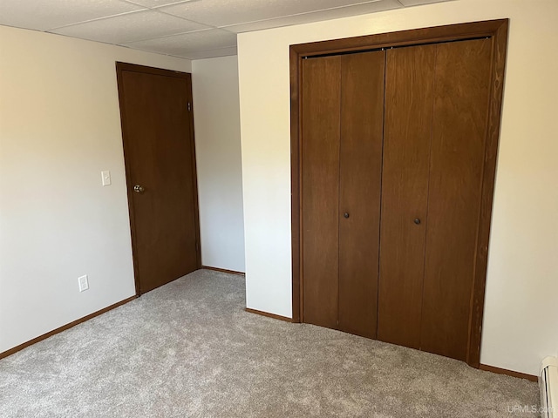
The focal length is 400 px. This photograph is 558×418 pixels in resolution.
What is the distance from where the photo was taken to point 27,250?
2771 millimetres

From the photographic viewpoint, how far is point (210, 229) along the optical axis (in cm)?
431

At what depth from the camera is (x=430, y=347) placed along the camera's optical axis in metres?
2.66

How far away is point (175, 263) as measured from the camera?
4102mm

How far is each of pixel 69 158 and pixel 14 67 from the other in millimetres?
688

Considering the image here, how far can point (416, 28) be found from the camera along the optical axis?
2.34 meters

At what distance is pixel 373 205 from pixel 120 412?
1.95m

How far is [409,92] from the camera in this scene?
2.44 meters

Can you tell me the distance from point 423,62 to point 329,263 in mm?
1479

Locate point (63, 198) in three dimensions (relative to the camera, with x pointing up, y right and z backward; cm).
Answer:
(8, -162, -298)

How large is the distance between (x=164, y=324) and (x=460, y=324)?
2163 mm

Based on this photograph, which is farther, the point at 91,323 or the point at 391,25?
the point at 91,323

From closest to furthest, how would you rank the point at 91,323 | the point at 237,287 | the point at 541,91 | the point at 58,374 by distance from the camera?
the point at 541,91 → the point at 58,374 → the point at 91,323 → the point at 237,287

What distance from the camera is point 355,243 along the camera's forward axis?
2785 millimetres

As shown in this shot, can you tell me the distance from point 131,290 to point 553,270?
323 centimetres

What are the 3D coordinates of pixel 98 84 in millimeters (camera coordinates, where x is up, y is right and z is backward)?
(999, -1445, -3160)

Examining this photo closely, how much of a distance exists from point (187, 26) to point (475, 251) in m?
2.36

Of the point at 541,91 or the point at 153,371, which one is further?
the point at 153,371

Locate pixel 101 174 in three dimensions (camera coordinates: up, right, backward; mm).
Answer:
(282, -1455, -3246)

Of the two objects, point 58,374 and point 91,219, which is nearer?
point 58,374

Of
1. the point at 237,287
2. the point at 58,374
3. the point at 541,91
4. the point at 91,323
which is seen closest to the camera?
the point at 541,91

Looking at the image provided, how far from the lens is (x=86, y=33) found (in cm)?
283

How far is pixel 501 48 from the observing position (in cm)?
212
